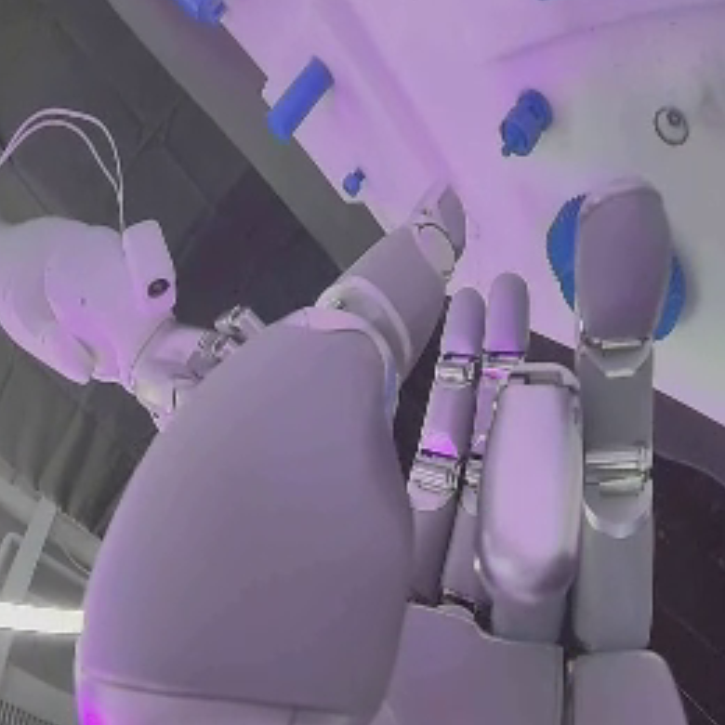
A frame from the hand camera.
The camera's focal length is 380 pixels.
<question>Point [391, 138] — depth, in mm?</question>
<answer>195 mm</answer>
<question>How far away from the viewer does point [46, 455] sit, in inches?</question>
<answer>40.4 in</answer>
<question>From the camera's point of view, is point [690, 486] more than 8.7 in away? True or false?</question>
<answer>True</answer>
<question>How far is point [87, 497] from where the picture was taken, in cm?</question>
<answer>113.3 cm</answer>
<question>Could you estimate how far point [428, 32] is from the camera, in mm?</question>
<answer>127 mm</answer>
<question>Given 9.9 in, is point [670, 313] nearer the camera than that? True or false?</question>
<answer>True</answer>
